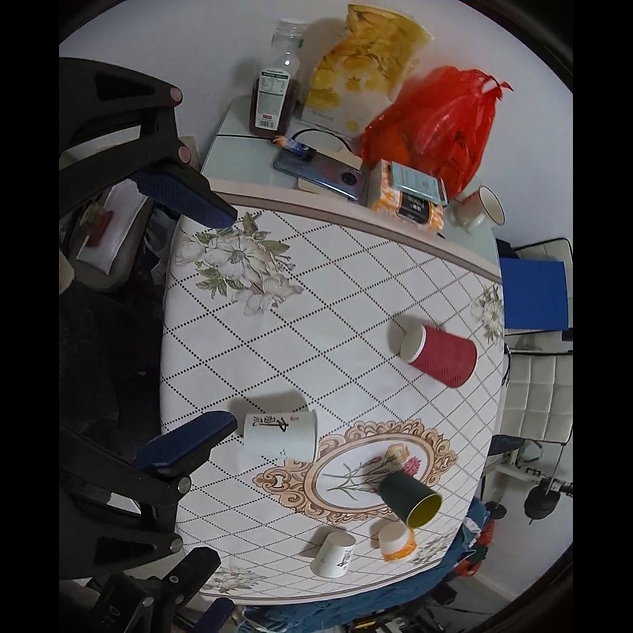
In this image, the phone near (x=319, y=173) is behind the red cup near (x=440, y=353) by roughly 0.051 metres.
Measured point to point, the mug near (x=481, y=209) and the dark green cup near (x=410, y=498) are 0.557 metres apart.
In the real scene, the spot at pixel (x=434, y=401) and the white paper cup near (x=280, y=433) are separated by 0.299 metres, point to point.
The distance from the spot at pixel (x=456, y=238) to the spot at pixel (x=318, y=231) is 0.326 metres.
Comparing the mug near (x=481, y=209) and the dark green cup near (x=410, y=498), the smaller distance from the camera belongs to the dark green cup.
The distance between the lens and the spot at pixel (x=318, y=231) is 0.369 metres.
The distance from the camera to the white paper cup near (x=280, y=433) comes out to 0.271 metres.
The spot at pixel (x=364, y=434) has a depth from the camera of 0.354 metres.
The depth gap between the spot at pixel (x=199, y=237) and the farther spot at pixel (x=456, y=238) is 0.116 metres.
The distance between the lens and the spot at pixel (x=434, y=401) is 0.390 metres.
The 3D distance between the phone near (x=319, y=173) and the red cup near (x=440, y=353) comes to 0.360 metres.
